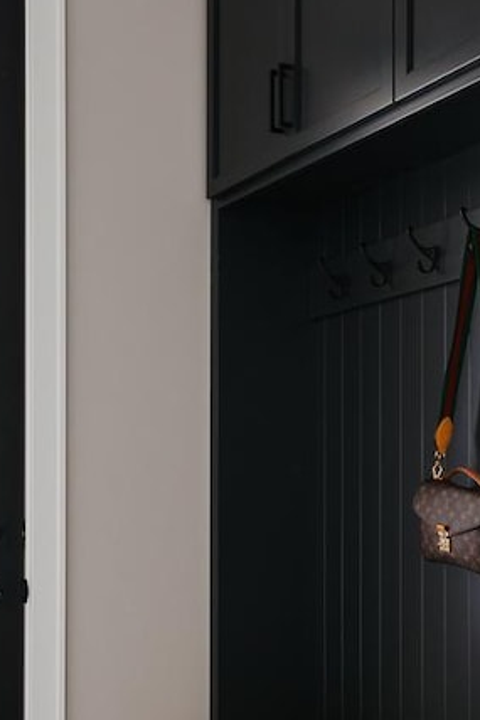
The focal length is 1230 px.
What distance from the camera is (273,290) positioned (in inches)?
118

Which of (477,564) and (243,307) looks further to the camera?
(243,307)

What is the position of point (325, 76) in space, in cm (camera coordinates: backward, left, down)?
(-243, -17, -54)

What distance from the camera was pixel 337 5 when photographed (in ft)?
7.89

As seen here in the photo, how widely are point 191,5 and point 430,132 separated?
3.01 ft

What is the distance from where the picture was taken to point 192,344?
9.57 ft

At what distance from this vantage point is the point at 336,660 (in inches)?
112

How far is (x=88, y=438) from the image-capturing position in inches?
109

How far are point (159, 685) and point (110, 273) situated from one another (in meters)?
0.95

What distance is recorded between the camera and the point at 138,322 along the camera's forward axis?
2859mm

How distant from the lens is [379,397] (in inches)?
106

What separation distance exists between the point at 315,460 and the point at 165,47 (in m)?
1.02

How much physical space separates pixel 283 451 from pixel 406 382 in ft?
1.57

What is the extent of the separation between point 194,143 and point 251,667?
1.24 metres

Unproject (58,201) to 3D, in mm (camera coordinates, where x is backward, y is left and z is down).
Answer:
(-2772, 391, -340)

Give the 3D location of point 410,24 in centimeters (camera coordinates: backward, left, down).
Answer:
(-216, -29, -57)

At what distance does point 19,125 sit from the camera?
2767 millimetres

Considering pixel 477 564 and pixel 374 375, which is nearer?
pixel 477 564

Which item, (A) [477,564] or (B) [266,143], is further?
(B) [266,143]

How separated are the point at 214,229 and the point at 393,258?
49 cm

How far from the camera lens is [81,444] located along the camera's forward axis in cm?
276
